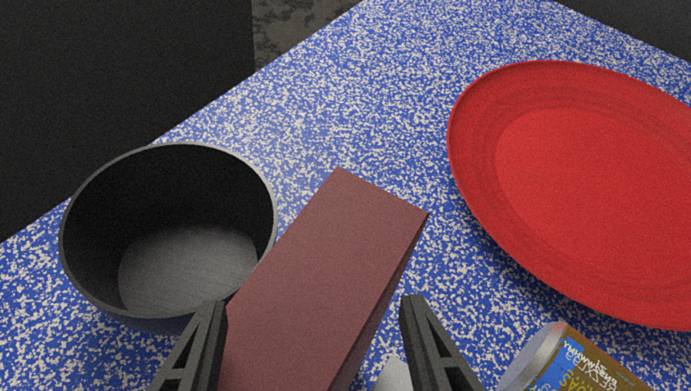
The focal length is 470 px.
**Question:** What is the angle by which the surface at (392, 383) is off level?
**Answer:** around 0°

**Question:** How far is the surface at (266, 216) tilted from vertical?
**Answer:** around 9°

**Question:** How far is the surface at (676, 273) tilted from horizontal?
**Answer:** around 14°

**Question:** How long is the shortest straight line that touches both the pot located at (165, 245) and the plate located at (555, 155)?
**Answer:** around 124 mm

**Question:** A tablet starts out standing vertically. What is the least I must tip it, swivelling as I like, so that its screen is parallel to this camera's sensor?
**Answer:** around 53°

